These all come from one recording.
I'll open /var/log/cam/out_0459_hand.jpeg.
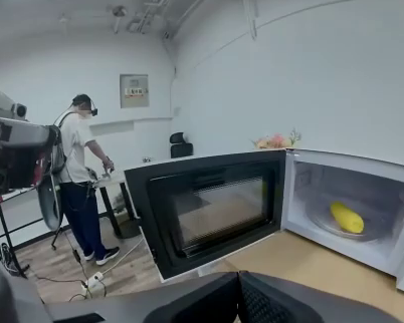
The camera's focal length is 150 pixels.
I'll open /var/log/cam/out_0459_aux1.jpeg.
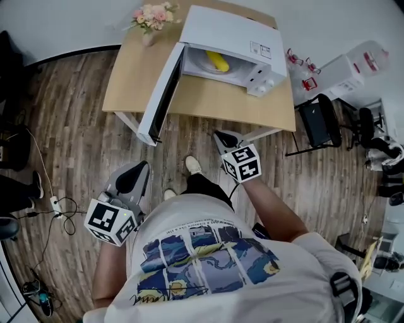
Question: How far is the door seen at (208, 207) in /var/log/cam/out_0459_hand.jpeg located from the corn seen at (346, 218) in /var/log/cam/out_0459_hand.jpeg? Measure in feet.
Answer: 1.1 feet

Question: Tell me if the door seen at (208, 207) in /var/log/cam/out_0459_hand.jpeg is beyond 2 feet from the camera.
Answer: no

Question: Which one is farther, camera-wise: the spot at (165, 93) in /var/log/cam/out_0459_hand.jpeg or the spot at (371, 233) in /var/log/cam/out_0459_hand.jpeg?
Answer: the spot at (165, 93) in /var/log/cam/out_0459_hand.jpeg

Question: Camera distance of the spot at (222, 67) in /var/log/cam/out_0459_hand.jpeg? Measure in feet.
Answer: 5.5 feet

